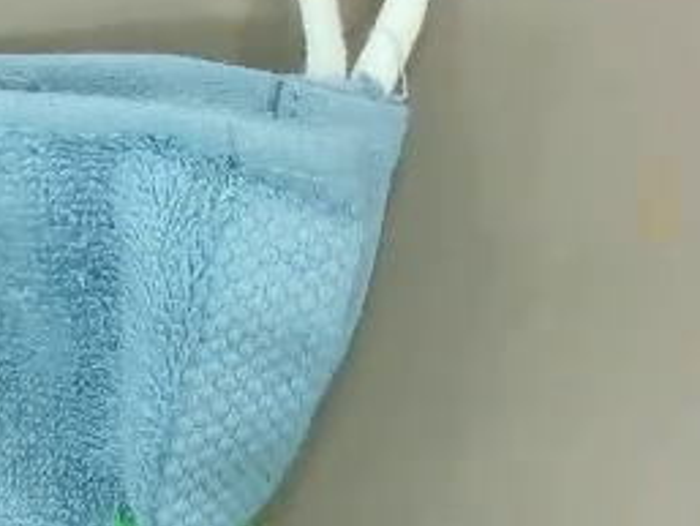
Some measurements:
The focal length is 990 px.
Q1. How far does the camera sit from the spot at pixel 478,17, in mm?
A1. 147 millimetres

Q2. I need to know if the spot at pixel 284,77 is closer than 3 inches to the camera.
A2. no

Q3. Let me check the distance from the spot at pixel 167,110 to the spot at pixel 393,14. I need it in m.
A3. 0.036 metres

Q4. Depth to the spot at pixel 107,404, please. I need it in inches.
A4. 5.3 inches

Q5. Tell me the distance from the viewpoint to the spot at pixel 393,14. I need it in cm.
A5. 13.7 centimetres

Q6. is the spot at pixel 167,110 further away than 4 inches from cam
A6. yes

